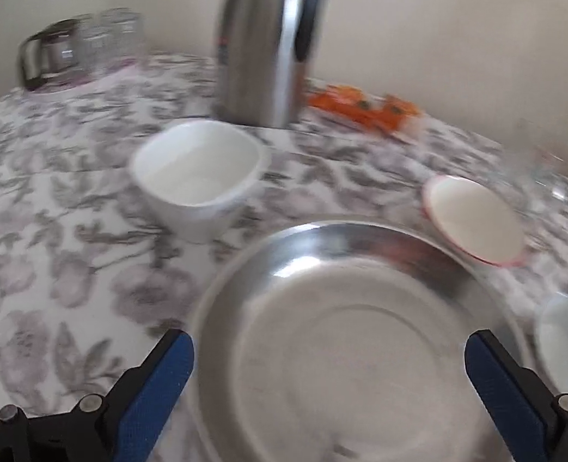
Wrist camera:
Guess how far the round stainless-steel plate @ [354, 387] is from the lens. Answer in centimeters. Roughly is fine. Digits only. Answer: 20
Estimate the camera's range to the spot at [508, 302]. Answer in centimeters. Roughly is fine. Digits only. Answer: 28
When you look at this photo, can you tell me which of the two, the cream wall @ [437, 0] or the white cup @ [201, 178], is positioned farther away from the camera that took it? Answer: cream wall
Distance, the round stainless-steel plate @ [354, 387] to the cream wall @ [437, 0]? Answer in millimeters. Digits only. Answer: 563
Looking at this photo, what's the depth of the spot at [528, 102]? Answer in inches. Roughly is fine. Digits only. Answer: 18
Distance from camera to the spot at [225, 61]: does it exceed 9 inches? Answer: Yep.
